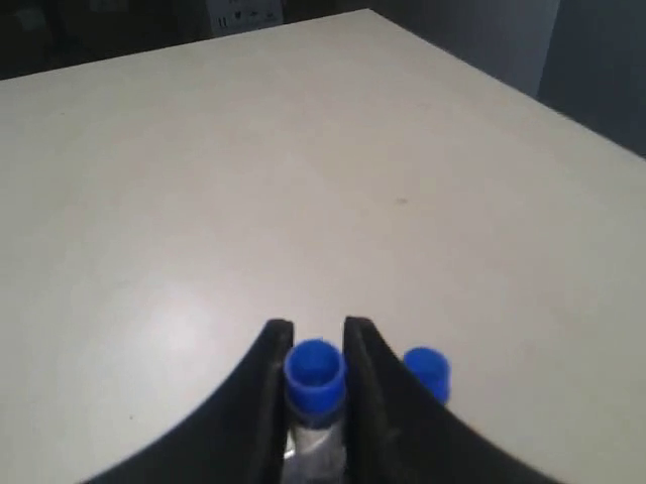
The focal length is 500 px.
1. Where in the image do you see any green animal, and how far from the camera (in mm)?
I don't see the green animal anywhere in the frame.
2. Which of point (602, 293) or point (590, 159) is the shorter distance from the camera?
Point (602, 293).
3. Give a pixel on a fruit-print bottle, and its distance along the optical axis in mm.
I can't tell, because I don't see any fruit-print bottle.
4. Do you see a blue-capped tube anywhere? (yes/no)
Yes.
